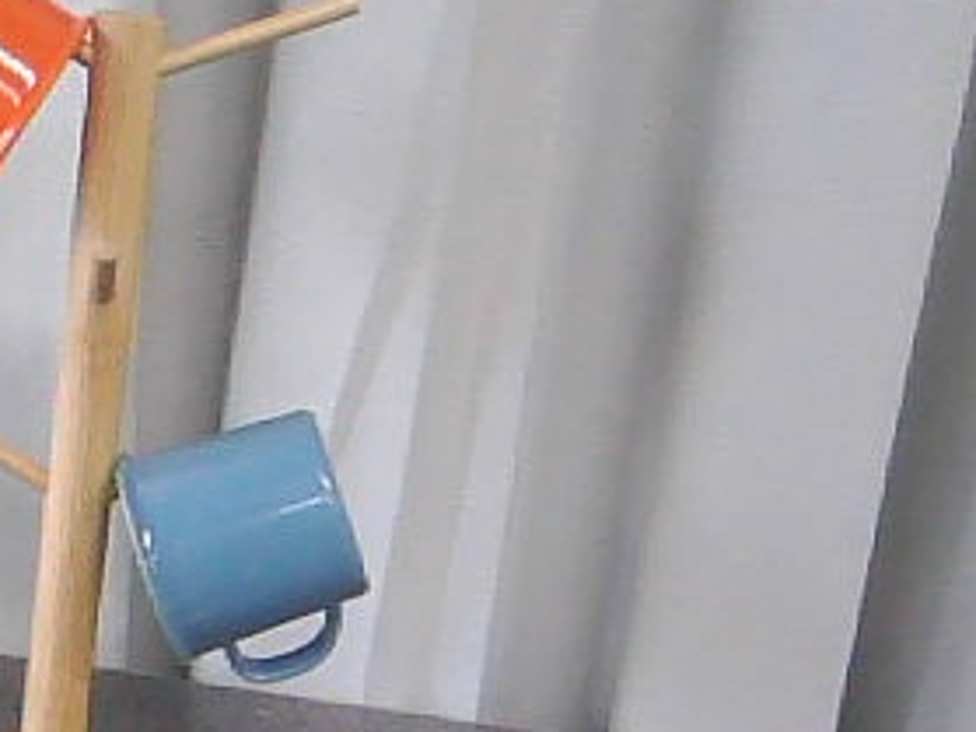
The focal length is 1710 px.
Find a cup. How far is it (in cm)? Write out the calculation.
Location: (243, 530)
Opposite edges: (147, 584), (352, 525)
Apparent size = √((352 − 147)² + (584 − 525)²) = 213 px
Actual size ≈ 6.8 cm
Distance = focal length × actual size / apparent size = 1710 × 6.8 / 213 = 54.6 cm
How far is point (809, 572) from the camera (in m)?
0.702
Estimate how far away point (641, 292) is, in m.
0.693
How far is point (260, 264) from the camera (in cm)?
69.5
